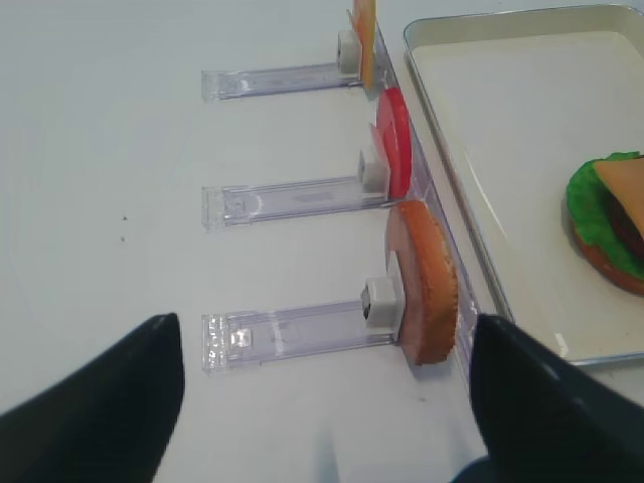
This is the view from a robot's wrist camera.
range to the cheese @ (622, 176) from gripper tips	32 cm
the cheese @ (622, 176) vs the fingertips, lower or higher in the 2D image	higher
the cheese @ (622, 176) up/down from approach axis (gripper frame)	down by 3 cm
